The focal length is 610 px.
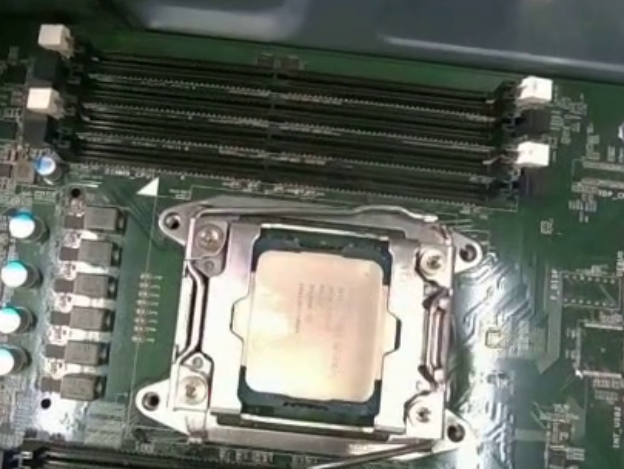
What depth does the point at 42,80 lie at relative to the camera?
0.590 ft

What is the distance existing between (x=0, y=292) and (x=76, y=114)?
0.201ft

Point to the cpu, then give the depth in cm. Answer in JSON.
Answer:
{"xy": [310, 315], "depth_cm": 18.6}

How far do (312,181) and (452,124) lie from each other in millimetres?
50

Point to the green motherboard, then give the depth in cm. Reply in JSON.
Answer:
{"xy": [597, 347], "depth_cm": 20.3}

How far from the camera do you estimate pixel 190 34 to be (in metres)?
0.207

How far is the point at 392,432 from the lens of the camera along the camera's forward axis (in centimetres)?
18.6

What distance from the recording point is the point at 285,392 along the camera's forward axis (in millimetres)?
182

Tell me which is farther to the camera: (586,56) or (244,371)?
(586,56)

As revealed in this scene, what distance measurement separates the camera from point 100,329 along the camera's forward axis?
18.0cm

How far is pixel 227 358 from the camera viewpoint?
183 millimetres

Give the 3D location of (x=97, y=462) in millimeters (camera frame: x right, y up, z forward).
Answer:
(-65, -70, 178)

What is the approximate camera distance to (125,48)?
202 mm

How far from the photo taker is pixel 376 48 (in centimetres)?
20.9

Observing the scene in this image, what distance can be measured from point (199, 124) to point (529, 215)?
0.113 meters

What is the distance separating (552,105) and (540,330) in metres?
0.076

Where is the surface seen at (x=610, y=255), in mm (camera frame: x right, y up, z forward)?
(98, -7, 209)
